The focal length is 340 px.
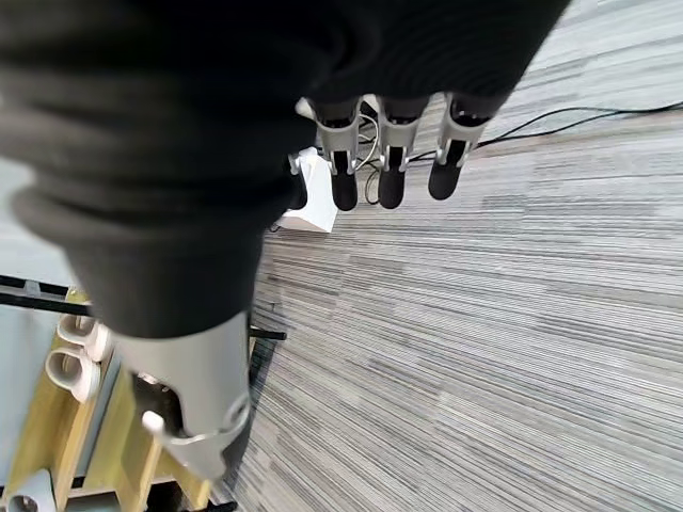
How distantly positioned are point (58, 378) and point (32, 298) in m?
0.256

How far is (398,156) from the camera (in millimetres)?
152

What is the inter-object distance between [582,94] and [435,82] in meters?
0.805

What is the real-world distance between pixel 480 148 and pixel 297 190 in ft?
2.724

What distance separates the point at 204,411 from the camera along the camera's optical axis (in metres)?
0.074

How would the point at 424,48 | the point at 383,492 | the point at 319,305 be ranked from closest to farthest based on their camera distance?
the point at 424,48 → the point at 383,492 → the point at 319,305

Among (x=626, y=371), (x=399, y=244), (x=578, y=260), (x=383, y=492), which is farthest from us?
(x=399, y=244)

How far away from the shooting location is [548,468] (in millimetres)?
527

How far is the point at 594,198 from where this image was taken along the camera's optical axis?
588mm

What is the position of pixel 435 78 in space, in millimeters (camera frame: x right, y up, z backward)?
(22, 39, -68)

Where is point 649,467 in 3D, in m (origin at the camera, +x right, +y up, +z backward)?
(0.442, -0.269, -0.447)

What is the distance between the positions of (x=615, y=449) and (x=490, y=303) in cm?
28.4

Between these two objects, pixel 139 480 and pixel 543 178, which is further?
pixel 139 480

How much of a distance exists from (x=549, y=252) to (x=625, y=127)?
248 mm

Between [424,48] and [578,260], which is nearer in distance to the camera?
[424,48]

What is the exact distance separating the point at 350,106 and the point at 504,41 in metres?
0.051

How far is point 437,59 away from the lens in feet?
0.207

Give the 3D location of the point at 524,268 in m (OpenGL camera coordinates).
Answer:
(0.376, 0.007, -0.637)

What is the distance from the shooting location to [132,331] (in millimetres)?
60

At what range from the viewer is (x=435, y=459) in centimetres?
65.1

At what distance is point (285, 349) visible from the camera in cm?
107.0

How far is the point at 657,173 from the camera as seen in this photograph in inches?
20.99
